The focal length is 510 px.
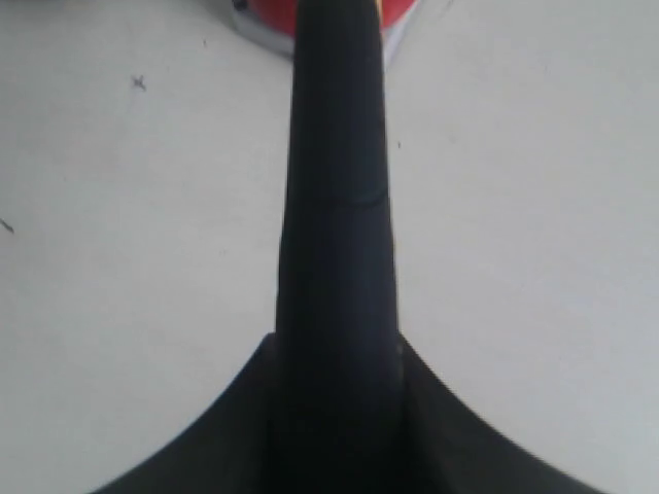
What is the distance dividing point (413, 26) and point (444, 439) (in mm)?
255

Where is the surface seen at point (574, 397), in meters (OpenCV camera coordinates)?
(0.128, 0.088, 0.267)

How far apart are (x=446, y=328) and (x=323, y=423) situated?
20.5 centimetres

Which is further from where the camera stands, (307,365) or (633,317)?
(633,317)

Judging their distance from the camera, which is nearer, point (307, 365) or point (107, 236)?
point (307, 365)

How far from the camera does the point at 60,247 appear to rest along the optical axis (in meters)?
0.283

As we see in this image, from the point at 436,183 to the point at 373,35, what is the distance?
179mm

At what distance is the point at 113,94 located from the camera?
0.288 m

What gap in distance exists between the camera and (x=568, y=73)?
28.0 cm

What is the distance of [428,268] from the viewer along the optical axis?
27.4 cm

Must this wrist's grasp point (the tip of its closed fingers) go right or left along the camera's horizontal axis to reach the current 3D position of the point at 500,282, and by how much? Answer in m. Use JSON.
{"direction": "right", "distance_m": 0.091}

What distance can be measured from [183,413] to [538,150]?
237 millimetres

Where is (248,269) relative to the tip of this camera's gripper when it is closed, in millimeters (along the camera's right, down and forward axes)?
(-45, -11, 157)

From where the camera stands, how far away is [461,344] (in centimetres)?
27.1

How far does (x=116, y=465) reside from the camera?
0.894ft

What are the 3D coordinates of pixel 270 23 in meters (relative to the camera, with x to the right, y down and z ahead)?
(-0.028, -0.099, 0.246)

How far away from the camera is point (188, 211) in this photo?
28.1 cm

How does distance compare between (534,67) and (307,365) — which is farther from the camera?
(534,67)

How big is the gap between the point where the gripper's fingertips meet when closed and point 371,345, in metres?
0.039

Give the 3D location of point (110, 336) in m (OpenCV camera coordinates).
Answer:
(-0.118, 0.059, 0.278)

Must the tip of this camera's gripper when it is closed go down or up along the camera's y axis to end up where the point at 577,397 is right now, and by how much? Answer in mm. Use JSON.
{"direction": "down", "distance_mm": 55}

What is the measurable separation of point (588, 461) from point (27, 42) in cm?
38.1

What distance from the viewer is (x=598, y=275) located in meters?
0.272

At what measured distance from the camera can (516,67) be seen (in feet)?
0.923

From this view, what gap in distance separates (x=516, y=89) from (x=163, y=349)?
0.785ft
